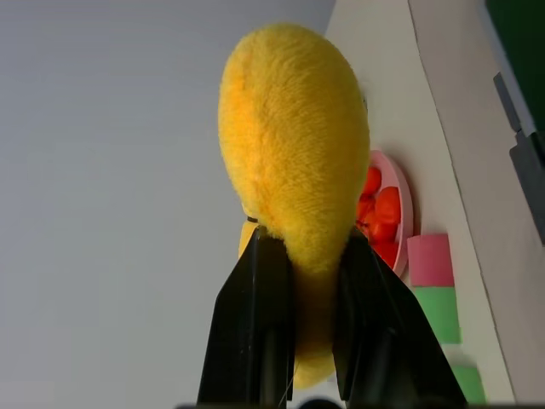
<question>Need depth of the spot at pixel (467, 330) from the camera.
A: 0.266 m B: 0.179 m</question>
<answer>A</answer>
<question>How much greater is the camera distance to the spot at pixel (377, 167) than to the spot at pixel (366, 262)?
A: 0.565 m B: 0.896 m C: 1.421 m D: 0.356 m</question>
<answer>D</answer>
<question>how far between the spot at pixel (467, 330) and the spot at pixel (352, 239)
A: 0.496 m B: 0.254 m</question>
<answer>B</answer>
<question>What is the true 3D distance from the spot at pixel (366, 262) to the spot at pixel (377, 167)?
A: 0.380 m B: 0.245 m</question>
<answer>A</answer>
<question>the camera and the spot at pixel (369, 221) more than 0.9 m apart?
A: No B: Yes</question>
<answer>A</answer>
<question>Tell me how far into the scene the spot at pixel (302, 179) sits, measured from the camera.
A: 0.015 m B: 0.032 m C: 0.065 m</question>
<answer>C</answer>
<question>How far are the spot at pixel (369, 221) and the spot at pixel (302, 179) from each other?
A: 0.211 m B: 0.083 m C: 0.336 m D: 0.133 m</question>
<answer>C</answer>
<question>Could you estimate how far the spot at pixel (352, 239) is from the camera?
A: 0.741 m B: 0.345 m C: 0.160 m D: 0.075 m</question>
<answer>D</answer>
